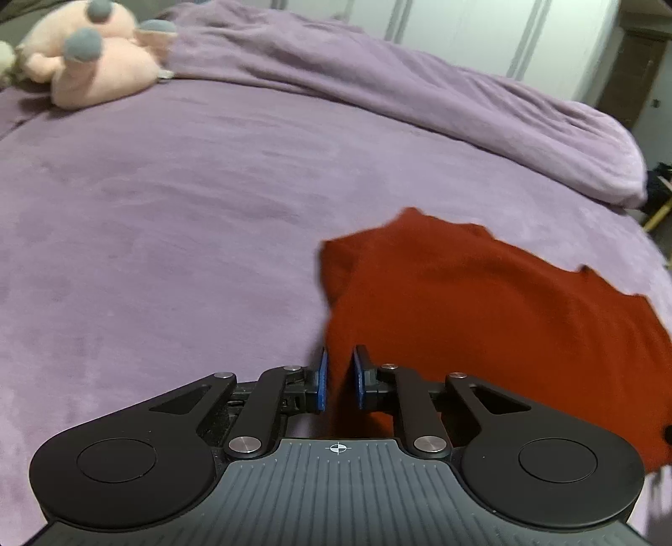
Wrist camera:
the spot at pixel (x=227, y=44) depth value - 56 centimeters
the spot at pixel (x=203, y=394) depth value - 8 centimeters
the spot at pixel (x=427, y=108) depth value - 53 centimeters
